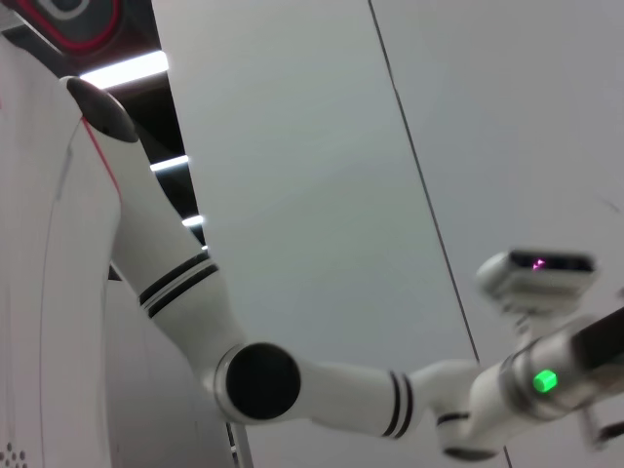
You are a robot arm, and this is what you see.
which is deeper pixel (220, 102) or pixel (483, 326)

Pixel (220, 102)

Pixel (570, 180) vs pixel (60, 200), which is nearer the lens?

Pixel (60, 200)

What distance is pixel (497, 219) from the camera at?

Roughly 33.7 inches

Give an estimate of the distance between pixel (415, 149) and pixel (220, 102).

Roughly 13.5 inches

